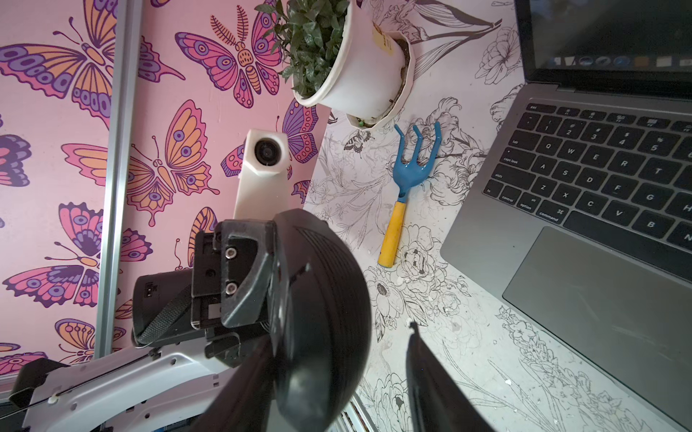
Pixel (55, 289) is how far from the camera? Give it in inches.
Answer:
20.2 inches
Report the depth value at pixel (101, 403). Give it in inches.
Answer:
9.7 inches
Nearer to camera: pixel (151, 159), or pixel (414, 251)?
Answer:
pixel (414, 251)
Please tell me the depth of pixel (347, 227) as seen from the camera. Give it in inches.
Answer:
19.9 inches
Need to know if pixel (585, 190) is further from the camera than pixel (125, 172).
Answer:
no
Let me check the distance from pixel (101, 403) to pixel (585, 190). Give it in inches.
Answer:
20.1 inches
